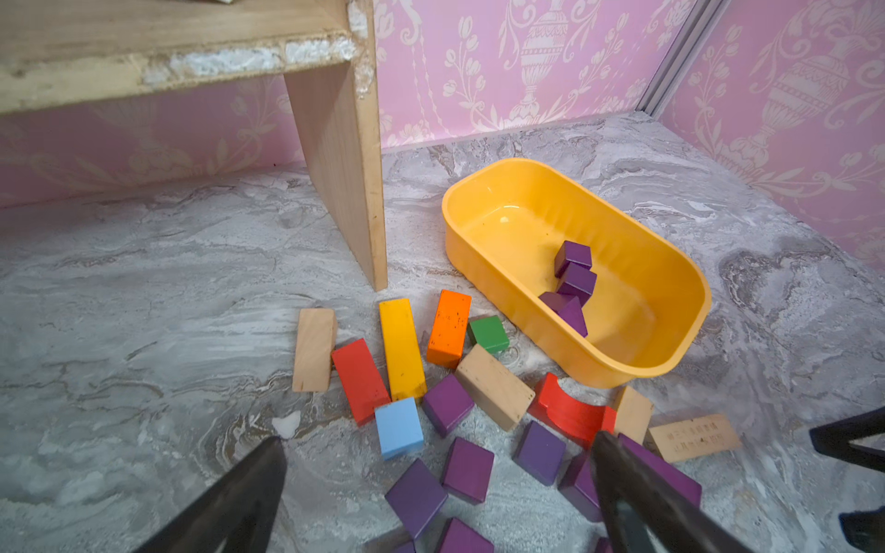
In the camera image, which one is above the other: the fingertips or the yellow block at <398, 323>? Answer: The yellow block at <398, 323>.
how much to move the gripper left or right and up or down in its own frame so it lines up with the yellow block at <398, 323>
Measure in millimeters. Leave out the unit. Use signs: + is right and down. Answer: (-38, 81)
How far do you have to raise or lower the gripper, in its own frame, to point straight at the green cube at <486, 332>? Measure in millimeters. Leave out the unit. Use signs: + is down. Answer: 91
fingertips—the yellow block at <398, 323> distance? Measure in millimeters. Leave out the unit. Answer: 194
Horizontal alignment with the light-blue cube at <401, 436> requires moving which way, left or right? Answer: left
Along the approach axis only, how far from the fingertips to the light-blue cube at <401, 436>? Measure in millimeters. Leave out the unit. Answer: 84
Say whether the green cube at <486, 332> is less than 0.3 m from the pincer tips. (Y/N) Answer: Y.
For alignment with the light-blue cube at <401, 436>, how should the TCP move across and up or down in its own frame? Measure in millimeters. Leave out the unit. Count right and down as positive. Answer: (-27, 109)
